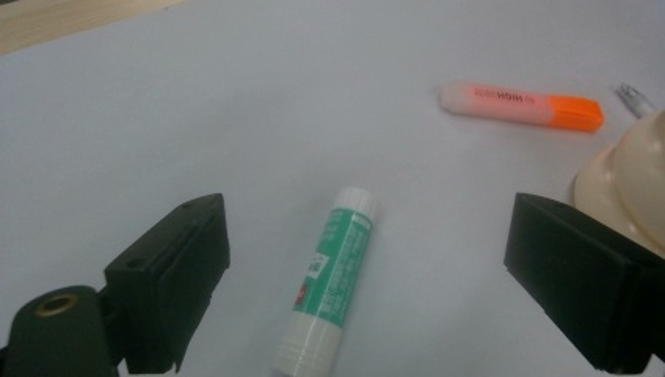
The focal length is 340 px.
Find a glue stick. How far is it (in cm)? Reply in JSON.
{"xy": [311, 341], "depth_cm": 15.2}
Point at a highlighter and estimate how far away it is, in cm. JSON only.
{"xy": [469, 98], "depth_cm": 24.5}
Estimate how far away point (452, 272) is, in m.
0.194
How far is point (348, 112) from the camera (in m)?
0.244
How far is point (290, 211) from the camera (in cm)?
20.3
